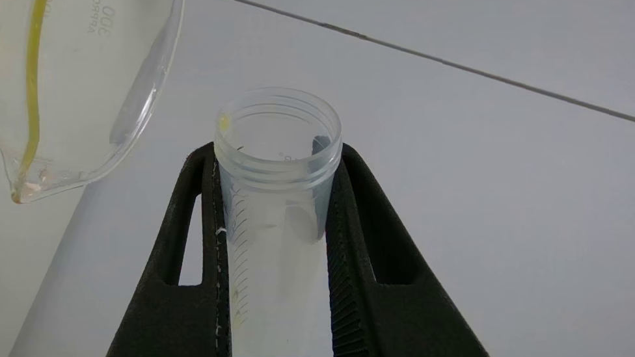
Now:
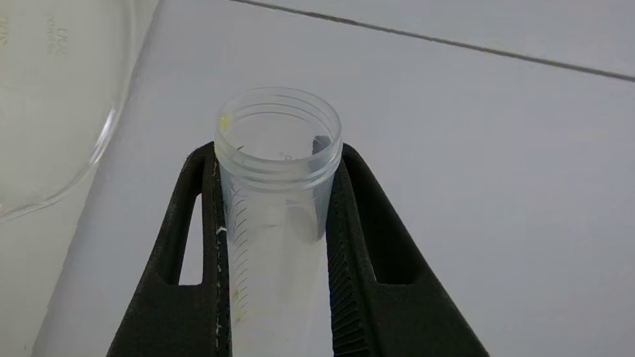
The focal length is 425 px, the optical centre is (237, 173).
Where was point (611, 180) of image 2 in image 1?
[595, 206]
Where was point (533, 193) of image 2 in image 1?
[523, 213]
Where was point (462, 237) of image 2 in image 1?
[454, 251]
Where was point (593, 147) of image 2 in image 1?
[580, 174]
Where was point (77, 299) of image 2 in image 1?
[66, 292]
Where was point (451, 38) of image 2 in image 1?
[453, 59]
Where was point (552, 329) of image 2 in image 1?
[535, 346]
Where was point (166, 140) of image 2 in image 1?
[168, 137]
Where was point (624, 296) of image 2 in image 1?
[604, 318]
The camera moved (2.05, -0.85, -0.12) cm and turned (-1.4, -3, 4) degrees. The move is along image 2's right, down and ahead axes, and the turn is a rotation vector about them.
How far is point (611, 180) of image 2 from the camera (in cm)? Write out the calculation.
Match in image 1: (595, 206)
Lens distortion: small
With the camera's turn undone = (595, 206) rotated by (1.4, 3, -4) degrees = (636, 170)
Disparity in x = 636 - 611 = 25 px
Pixels from centre = 636 - 237 = 399 px
Depth = (focal length * move right - pixels from centre * move ahead) / disparity = (425 * 2.05 - 399 * (-0.12)) / 25 = (871.25 - (-47.88)) / 25 = 919.13 / 25 = 36.8 cm
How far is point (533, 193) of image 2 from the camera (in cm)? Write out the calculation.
Match in image 1: (523, 213)
Lens distortion: small
With the camera's turn undone = (523, 213) rotated by (1.4, 3, -4) degrees = (558, 182)
Disparity in x = 558 - 533 = 25 px
Pixels from centre = 558 - 237 = 321 px
Depth = (focal length * move right - pixels from centre * move ahead) / disparity = (425 * 2.05 - 321 * (-0.12)) / 25 = (871.25 - (-38.52)) / 25 = 909.77 / 25 = 36.4 cm
